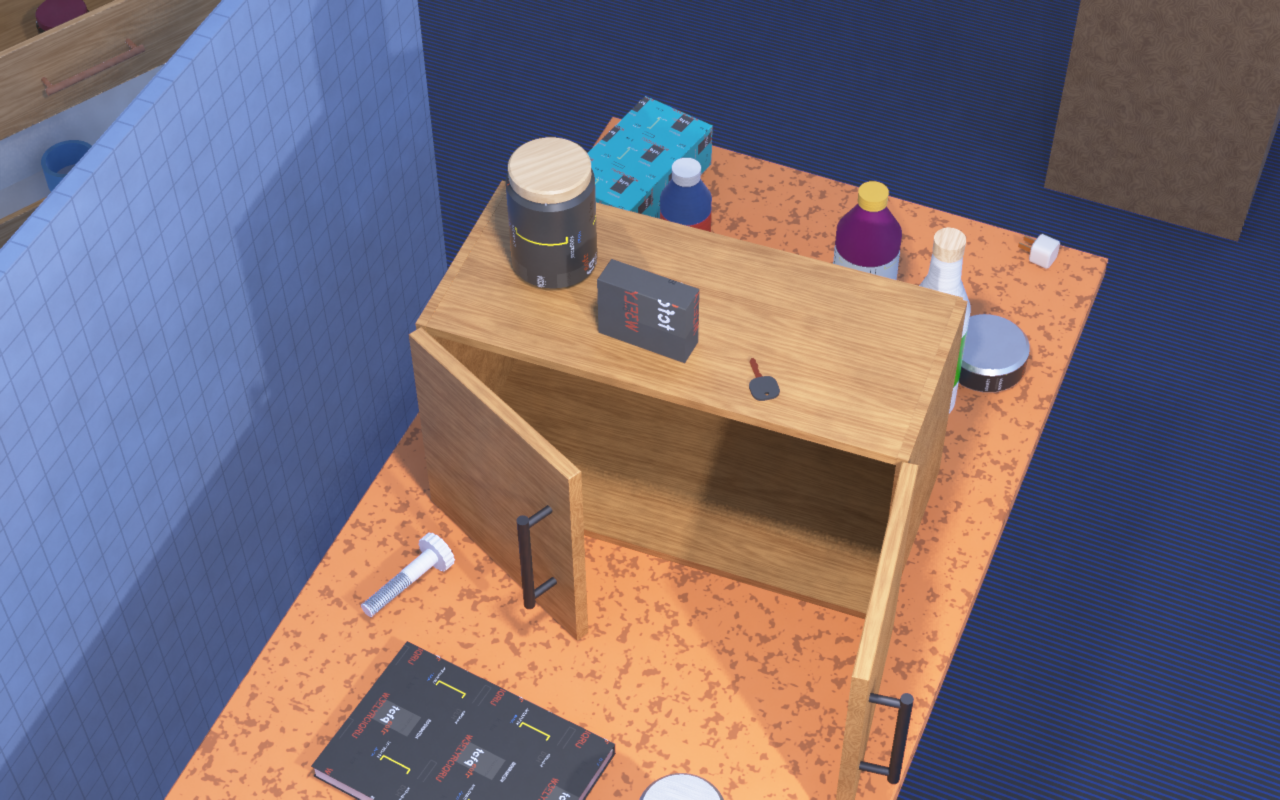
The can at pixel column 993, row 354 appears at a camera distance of 2.1 m.
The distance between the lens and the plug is 2.2 m.
